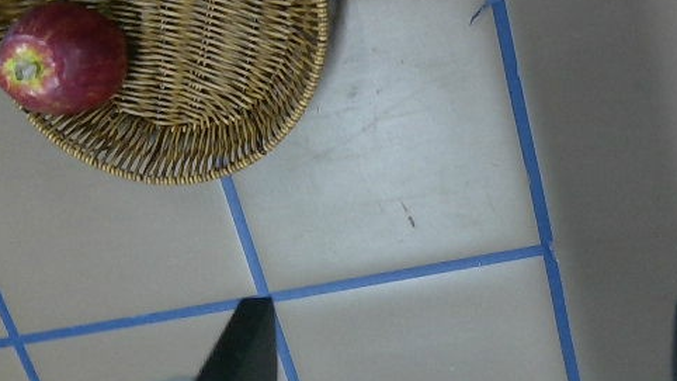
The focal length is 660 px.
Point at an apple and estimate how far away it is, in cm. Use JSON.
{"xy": [61, 59], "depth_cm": 43.2}
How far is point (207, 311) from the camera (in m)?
0.565
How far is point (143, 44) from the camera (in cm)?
48.6
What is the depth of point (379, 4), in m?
0.471
